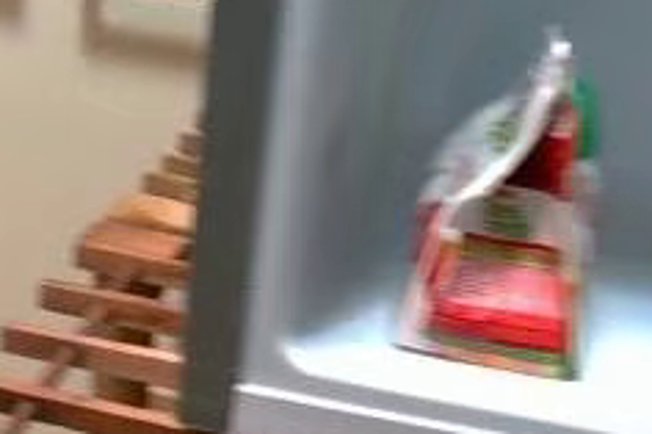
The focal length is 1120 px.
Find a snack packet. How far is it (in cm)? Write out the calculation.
Location: (504, 228)
Edges: (488, 365), (521, 83)
Size in the image = √((521 - 488)² + (365 - 83)²) = 284 px
Actual size ≈ 10.3 cm
Depth = focal length × actual size / size in the image = 1120 × 10.3 / 284 = 40.6 cm
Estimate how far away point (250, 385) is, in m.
0.406
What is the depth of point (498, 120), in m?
0.413
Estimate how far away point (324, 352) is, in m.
0.411
